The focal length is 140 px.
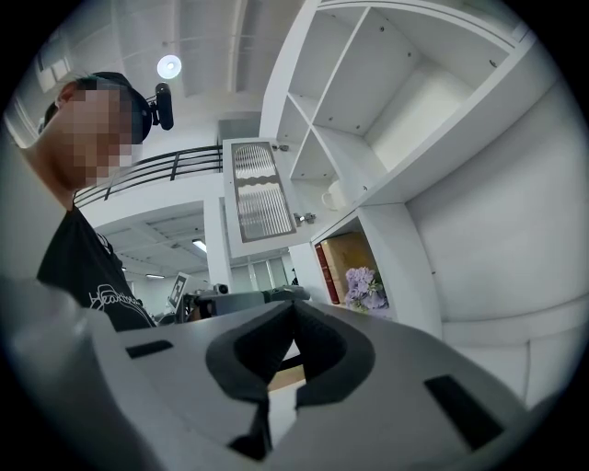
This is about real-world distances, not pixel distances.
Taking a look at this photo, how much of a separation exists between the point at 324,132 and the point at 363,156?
0.492 feet

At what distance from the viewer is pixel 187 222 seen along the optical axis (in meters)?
2.327

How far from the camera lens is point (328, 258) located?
453 mm

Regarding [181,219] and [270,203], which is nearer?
[270,203]

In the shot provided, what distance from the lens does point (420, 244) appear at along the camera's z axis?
0.328 m

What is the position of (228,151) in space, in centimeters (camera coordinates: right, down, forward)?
(-33.4, -42.1, 60.5)

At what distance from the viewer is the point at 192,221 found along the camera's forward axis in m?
2.367

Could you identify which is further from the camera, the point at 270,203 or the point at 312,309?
the point at 270,203

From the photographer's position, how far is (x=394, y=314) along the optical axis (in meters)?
0.234

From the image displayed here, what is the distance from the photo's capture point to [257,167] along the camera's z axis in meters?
0.613

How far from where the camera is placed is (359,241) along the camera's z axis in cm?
47.7

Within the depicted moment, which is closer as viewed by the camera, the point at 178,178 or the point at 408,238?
the point at 408,238

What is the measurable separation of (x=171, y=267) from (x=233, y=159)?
5.682 metres

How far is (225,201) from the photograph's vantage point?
0.514 meters

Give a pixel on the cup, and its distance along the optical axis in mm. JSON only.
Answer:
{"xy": [335, 195], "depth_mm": 374}

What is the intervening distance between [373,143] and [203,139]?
344.5cm

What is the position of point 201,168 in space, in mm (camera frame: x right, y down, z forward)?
(-1633, -1145, 2028)

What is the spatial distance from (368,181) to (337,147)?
0.138 meters
